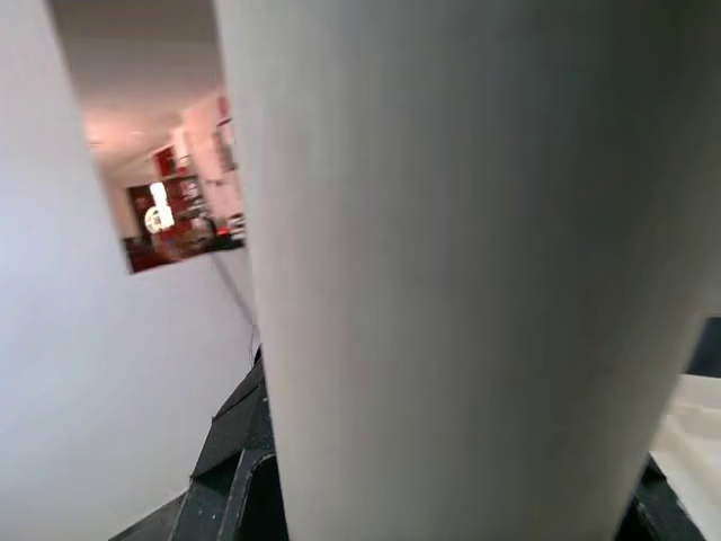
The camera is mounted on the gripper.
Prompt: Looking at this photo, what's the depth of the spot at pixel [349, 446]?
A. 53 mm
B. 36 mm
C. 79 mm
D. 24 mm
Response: A

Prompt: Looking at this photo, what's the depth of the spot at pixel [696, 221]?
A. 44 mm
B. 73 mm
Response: A

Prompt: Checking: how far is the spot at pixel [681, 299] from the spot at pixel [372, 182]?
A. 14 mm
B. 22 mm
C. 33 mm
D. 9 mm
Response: C

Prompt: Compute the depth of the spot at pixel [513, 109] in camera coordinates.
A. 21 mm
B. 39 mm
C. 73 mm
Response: B

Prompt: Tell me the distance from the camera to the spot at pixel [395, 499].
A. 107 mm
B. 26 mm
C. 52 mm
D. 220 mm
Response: C

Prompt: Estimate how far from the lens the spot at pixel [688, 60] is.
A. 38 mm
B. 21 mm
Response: A

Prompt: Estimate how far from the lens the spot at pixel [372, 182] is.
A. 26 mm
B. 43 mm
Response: B

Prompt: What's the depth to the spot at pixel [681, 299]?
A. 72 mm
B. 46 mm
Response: B

